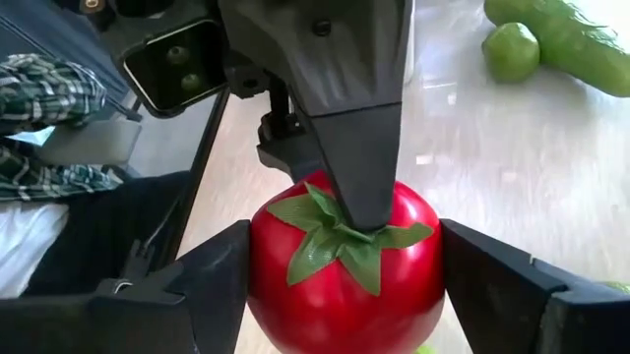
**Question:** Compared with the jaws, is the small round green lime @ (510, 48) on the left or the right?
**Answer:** Right

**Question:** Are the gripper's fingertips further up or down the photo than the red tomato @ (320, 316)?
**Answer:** Up

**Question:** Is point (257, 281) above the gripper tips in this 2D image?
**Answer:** No

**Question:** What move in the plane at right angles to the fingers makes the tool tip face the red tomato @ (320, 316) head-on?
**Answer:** Left by 0.010 metres; down by 0.008 metres

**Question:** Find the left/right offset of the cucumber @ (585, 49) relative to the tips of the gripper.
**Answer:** Right by 0.208 metres

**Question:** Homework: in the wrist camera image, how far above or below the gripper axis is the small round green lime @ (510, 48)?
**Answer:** Up by 0.064 metres

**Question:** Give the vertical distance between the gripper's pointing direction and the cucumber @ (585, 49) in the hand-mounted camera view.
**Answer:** Up by 0.063 metres

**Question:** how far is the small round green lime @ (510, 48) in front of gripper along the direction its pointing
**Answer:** 0.212 metres

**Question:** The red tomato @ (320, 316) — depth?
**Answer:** 0.085 metres

